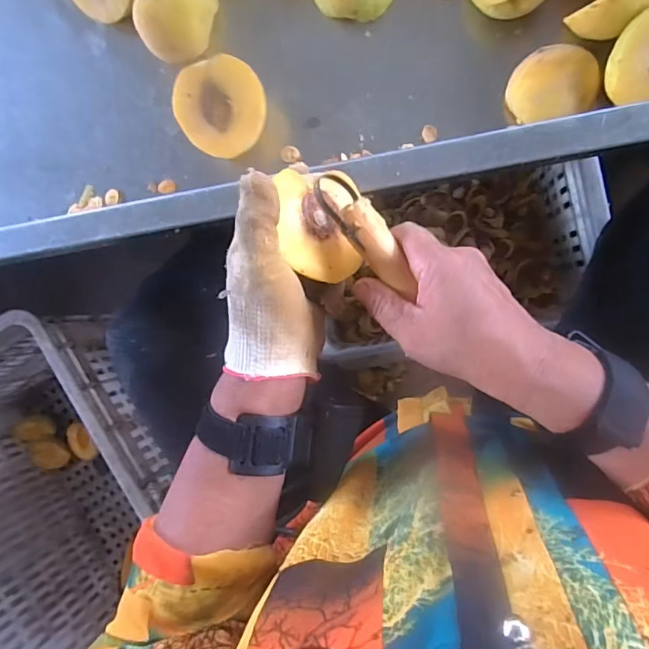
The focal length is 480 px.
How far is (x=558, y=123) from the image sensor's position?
31.2 cm

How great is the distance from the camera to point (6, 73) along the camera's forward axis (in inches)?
17.40

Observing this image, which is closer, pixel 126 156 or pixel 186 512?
pixel 186 512

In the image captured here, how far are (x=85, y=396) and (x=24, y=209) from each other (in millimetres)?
248

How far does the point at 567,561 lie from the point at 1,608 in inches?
32.28

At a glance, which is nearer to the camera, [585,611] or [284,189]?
[585,611]

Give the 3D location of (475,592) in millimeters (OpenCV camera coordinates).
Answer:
(62, 108, 195)

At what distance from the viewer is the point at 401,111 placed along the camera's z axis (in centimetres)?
38.5

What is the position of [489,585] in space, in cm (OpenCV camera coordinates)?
(6.8, 10.7, 19.8)

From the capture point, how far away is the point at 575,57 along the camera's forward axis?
1.062 ft

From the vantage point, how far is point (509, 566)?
20.7 centimetres

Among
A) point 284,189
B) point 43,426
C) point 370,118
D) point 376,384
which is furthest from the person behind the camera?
point 43,426

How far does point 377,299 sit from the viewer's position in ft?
0.92

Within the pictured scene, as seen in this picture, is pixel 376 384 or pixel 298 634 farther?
pixel 376 384

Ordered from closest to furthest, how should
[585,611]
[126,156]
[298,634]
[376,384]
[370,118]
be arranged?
[585,611] → [298,634] → [370,118] → [126,156] → [376,384]

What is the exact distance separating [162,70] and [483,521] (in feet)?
1.41

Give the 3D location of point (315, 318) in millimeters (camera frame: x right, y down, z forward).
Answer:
(-5, -4, 306)

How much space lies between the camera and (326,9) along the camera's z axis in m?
0.38

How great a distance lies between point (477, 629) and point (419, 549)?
5.4 centimetres

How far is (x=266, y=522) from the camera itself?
1.037 feet

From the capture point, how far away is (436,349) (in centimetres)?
25.5

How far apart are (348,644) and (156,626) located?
13.4cm

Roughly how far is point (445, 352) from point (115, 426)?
50.6 centimetres
